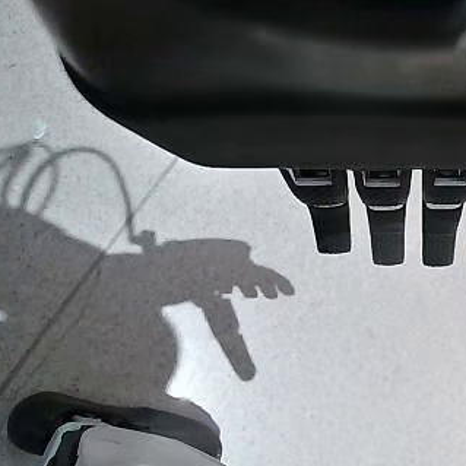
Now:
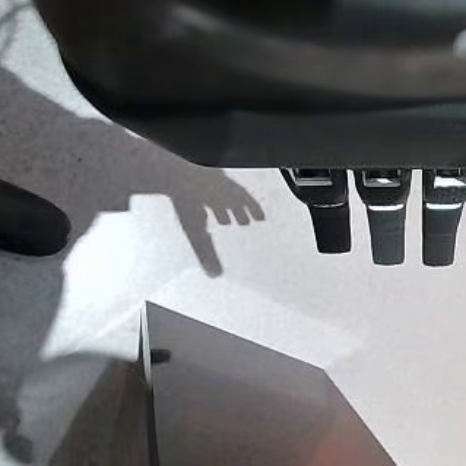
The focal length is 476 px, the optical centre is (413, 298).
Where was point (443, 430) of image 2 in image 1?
out of view
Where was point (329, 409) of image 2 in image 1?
out of view
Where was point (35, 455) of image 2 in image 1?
out of view
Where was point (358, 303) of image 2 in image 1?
out of view
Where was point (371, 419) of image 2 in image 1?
out of view
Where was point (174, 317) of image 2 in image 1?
out of view
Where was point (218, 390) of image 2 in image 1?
out of view
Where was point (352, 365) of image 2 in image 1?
out of view
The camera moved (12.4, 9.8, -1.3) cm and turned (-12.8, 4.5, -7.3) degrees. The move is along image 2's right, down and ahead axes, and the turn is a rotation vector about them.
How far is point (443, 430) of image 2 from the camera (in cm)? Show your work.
In image 1: out of view, so can't triangulate
Depth by eye ≈ 96.7 cm
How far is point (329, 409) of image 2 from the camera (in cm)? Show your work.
In image 1: out of view, so can't triangulate
Depth by eye ≈ 63.4 cm
